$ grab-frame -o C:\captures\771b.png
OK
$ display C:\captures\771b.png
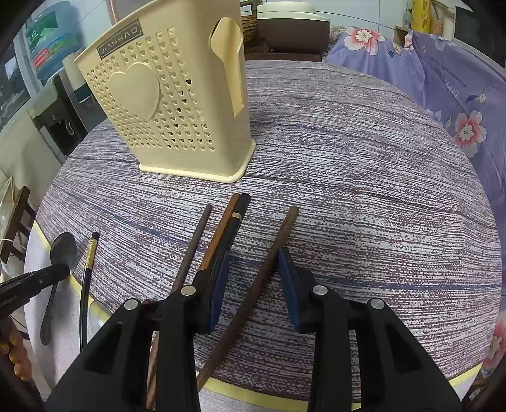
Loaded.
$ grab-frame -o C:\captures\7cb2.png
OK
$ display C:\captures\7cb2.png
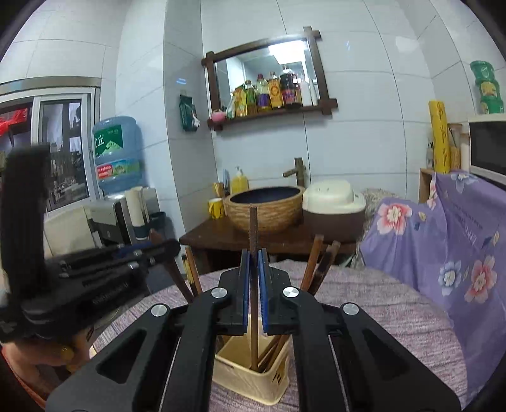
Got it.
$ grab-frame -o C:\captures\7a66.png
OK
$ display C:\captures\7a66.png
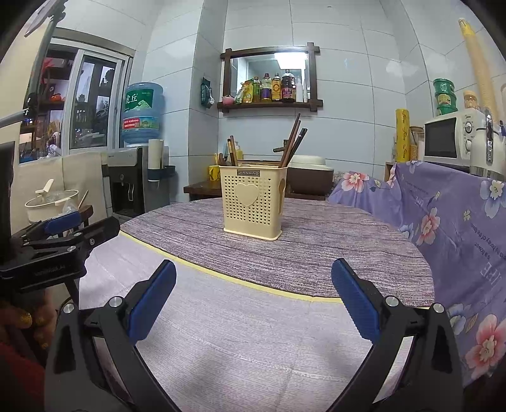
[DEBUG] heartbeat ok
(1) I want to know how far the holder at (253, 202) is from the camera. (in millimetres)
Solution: Its depth is about 408 millimeters.
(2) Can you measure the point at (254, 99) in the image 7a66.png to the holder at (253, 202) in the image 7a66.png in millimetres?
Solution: It comes to 1098 millimeters.
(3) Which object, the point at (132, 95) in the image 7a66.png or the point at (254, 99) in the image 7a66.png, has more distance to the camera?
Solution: The point at (254, 99) in the image 7a66.png.
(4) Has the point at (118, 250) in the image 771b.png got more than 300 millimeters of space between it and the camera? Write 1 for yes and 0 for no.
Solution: 0
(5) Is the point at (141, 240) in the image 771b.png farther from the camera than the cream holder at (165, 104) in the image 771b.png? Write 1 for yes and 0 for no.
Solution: 1
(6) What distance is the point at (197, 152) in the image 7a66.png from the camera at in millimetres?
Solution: The point at (197, 152) in the image 7a66.png sits about 1207 millimeters away.
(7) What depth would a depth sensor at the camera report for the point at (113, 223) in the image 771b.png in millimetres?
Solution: Around 161 millimeters.
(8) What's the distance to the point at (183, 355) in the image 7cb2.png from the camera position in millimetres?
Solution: Estimated at 43 millimeters.
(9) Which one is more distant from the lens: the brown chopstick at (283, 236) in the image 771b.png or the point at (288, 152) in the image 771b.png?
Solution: The point at (288, 152) in the image 771b.png is the farther one.
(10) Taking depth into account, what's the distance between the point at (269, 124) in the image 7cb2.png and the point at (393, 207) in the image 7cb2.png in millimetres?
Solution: Just about 788 millimeters.
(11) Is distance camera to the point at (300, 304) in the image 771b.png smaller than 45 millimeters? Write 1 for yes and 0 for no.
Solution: 0
